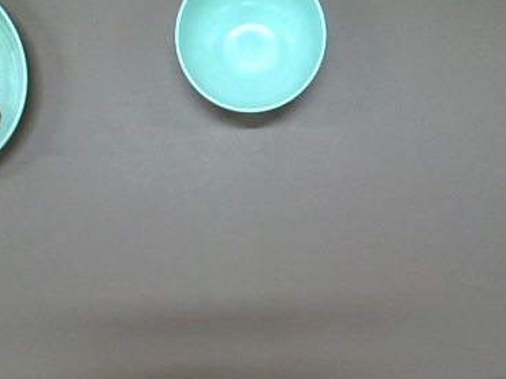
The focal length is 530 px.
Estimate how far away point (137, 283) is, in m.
0.549
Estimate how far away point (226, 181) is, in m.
0.541
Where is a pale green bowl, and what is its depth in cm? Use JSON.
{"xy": [250, 21], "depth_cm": 51.8}
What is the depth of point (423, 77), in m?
0.533
